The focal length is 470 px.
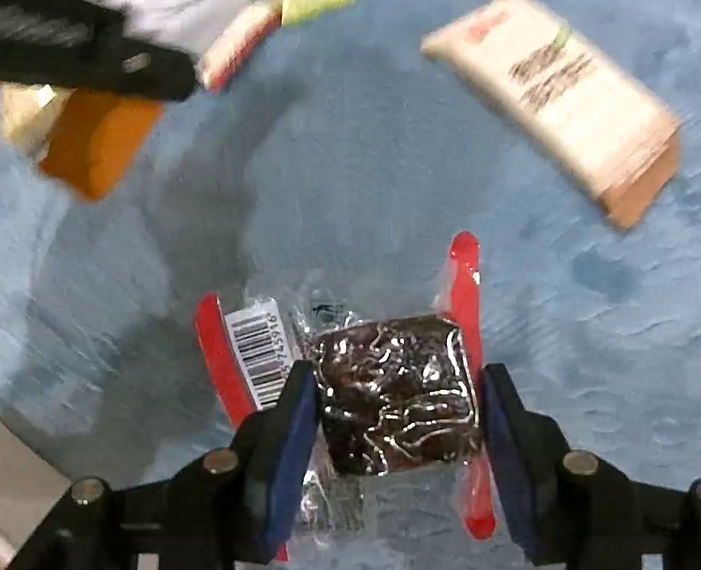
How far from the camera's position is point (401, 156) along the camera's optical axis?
0.20 meters

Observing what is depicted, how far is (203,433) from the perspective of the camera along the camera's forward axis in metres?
0.18

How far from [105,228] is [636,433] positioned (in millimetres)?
273

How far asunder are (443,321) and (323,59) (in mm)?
175

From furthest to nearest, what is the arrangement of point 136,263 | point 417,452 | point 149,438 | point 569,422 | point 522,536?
point 136,263, point 149,438, point 569,422, point 417,452, point 522,536

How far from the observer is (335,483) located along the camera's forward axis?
0.13 m

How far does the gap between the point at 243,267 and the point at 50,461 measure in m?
0.15

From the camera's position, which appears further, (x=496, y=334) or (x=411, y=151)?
(x=411, y=151)

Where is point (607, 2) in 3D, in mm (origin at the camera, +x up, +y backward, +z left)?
(171, -209, -153)

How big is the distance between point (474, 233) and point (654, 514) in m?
0.14

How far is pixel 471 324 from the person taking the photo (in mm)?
125

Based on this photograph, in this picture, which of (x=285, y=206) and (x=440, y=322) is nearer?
(x=440, y=322)

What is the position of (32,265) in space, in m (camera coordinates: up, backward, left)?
(0.008, -0.233, 0.195)

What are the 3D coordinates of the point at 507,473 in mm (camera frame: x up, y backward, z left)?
(-41, -89, -33)

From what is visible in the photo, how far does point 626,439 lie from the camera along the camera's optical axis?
0.15 meters

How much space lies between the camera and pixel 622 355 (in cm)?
16.0

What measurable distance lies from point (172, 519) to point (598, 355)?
0.525 feet

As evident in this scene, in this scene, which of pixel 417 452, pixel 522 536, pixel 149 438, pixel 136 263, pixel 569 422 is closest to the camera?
pixel 522 536

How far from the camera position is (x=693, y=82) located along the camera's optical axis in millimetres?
184

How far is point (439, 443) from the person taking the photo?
0.12m

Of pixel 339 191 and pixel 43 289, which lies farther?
pixel 43 289

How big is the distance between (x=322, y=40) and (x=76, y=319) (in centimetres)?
20.4

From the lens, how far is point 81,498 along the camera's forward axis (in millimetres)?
69
